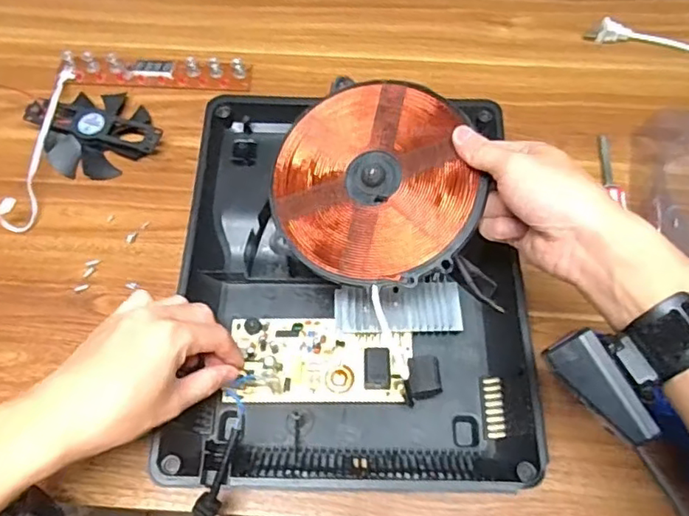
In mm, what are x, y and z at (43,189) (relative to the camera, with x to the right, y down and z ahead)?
(-287, -65, 554)

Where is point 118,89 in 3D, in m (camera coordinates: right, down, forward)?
(-0.240, -0.179, 0.618)

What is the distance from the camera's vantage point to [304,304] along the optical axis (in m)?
0.493

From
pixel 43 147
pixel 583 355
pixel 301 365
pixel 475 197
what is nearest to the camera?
pixel 583 355

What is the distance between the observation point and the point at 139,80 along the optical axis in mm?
621

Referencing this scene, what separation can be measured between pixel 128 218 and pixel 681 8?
0.669 metres

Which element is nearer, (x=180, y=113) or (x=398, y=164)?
(x=398, y=164)

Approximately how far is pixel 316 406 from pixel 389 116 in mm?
229

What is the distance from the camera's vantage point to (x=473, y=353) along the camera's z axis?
47.3 cm

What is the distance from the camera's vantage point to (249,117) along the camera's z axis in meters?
0.552

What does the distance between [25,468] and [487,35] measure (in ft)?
2.024

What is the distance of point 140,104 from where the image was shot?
614mm

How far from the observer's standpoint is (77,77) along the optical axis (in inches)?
24.52

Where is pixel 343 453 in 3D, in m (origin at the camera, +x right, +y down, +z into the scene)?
(-0.001, 0.148, 0.440)

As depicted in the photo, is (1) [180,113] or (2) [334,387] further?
(1) [180,113]

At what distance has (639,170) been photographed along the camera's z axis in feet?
1.844

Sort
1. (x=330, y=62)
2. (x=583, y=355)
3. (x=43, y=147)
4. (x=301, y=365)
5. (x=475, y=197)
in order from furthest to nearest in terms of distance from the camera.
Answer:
(x=330, y=62)
(x=43, y=147)
(x=301, y=365)
(x=475, y=197)
(x=583, y=355)

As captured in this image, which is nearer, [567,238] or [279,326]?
[567,238]

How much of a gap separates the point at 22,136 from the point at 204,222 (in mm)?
240

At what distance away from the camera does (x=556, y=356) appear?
34.4cm

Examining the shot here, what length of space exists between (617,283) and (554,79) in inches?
15.04

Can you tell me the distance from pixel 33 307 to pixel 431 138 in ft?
1.222

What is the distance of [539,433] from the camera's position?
1.342ft
